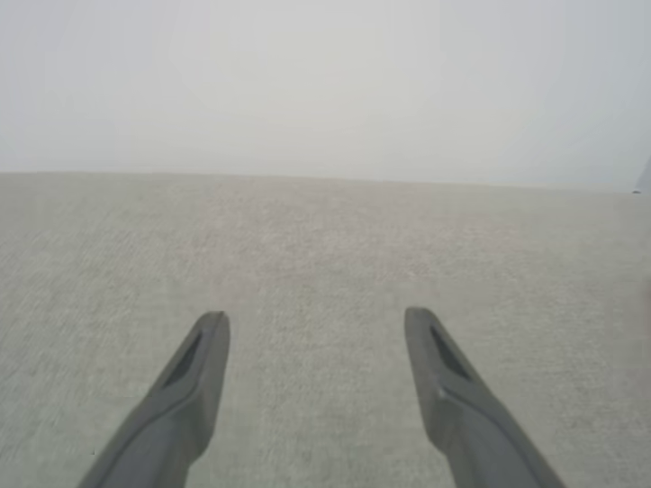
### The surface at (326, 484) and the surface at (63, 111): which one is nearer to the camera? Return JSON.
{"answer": "surface at (326, 484)"}

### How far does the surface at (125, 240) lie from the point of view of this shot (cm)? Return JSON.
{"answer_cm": 29}

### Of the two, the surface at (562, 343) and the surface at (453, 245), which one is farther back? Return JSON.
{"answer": "surface at (453, 245)"}

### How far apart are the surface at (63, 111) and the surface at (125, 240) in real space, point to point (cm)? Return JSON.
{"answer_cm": 36}

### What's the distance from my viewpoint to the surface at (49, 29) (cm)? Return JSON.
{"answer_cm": 50}

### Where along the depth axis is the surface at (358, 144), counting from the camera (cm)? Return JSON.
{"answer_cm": 61}

